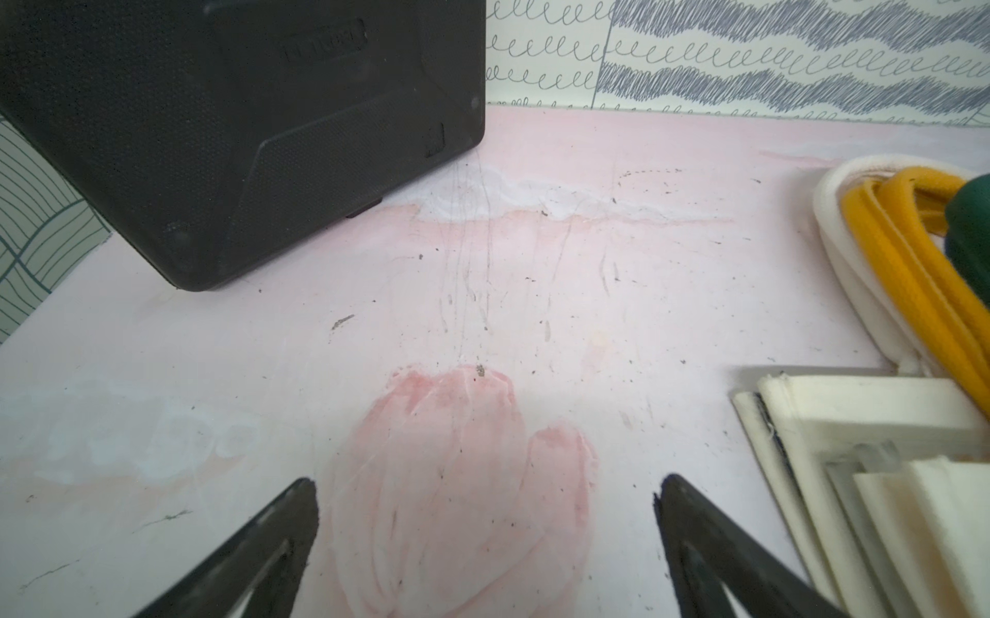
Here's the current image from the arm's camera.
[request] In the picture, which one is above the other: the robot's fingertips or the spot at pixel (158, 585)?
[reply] The robot's fingertips.
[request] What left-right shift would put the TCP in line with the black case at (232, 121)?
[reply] Left: 116 millimeters.
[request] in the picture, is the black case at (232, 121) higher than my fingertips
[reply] Yes.
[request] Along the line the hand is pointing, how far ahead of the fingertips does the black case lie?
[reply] About 112 millimeters.
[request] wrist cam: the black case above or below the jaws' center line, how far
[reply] Up: 85 millimeters.
